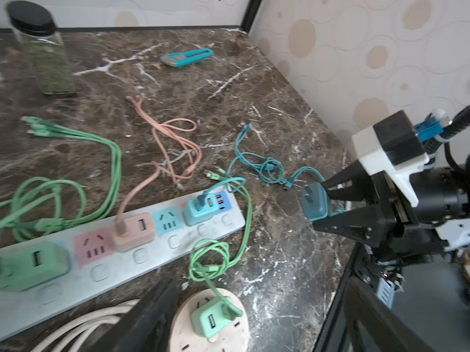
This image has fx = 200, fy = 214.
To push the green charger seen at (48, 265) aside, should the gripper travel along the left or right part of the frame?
left
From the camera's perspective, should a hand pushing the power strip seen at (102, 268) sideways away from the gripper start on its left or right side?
right
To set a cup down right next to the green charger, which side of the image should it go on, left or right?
left
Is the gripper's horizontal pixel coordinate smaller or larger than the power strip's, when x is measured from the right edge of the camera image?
smaller
